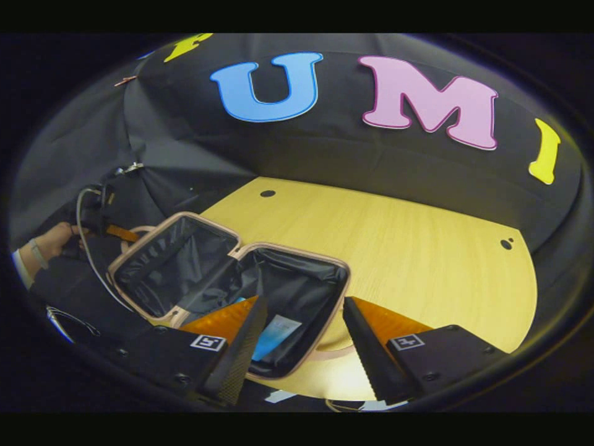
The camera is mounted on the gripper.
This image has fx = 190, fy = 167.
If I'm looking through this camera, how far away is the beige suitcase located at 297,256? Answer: 37.3 cm
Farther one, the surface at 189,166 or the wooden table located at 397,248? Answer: The surface at 189,166
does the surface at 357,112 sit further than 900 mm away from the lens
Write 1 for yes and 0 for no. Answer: 0
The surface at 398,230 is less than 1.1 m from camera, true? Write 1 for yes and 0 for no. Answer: 1
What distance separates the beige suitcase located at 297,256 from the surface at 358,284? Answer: 14.8 cm
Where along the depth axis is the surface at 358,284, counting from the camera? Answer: 36.0 cm
